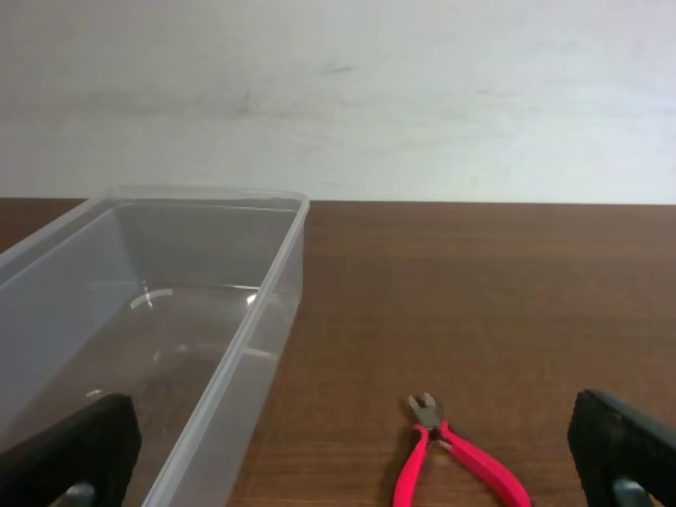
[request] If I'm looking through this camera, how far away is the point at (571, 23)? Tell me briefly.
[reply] The point at (571, 23) has a depth from the camera of 20.3 in.
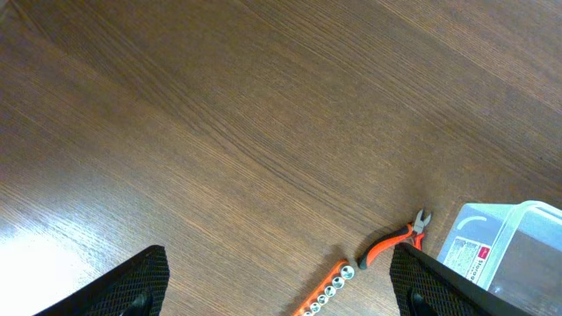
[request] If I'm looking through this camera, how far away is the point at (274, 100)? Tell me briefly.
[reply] The point at (274, 100) has a depth from the camera of 14.6 in.
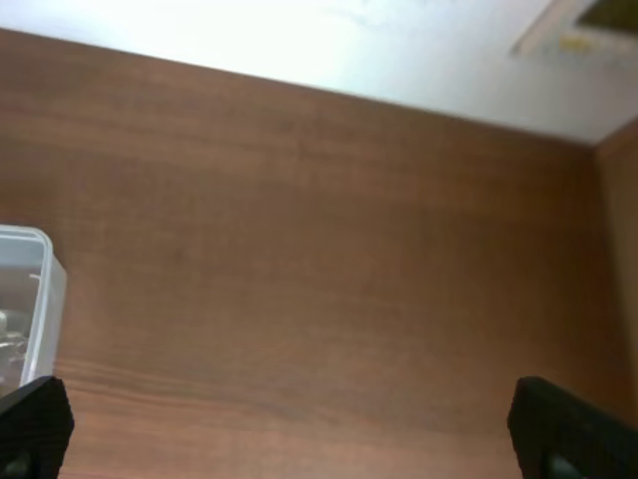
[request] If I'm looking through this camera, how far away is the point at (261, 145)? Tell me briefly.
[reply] The point at (261, 145) has a depth from the camera of 22.9 in.
